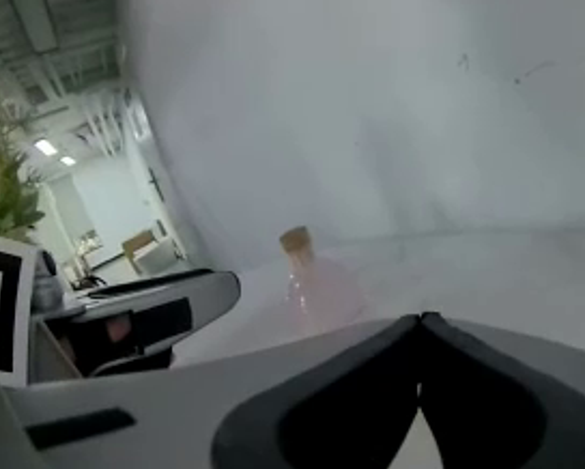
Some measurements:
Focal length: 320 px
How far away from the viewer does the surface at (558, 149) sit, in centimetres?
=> Estimated at 23.3 cm.
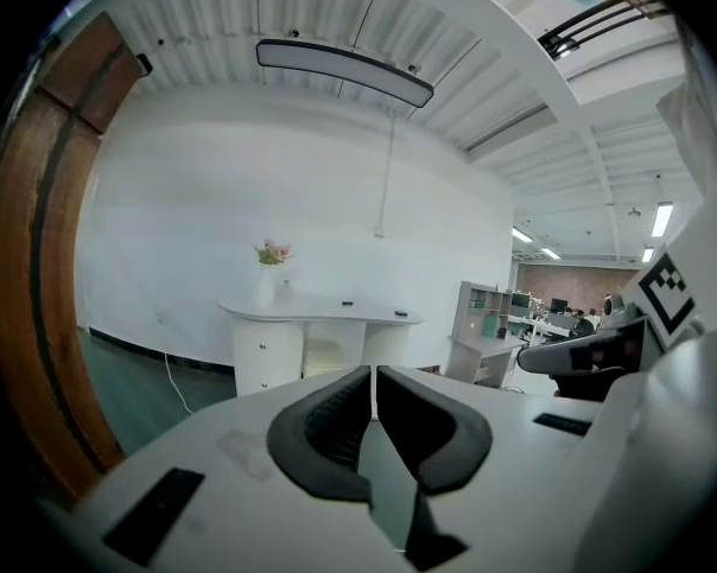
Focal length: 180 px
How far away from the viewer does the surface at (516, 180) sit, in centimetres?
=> Estimated at 169.2 cm.
